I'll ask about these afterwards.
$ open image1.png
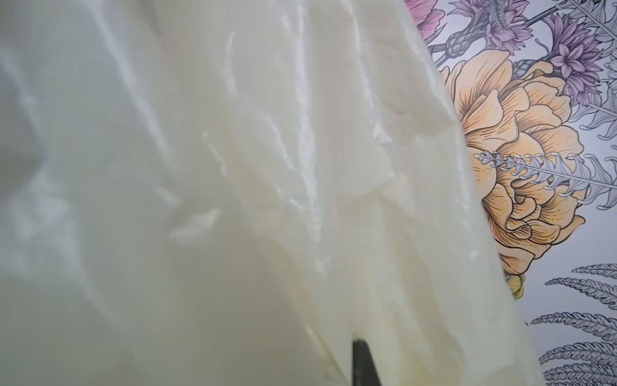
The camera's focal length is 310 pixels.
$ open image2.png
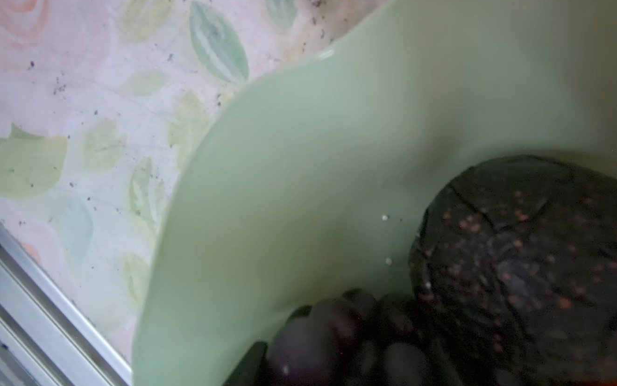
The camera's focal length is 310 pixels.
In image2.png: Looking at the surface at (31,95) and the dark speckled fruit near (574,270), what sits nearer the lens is the dark speckled fruit near (574,270).
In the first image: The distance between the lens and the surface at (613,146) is 42.2cm.
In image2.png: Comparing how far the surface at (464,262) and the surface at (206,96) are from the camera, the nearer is the surface at (464,262).
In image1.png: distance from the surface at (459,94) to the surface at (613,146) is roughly 24.4cm
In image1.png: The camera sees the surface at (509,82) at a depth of 48.3cm.
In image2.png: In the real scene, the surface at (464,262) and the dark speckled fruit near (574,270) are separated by 2.4cm, point to point.
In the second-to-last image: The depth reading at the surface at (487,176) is 50.7cm.
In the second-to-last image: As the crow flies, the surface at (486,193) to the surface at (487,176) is 2.7cm.
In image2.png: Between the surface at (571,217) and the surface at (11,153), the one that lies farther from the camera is the surface at (11,153).
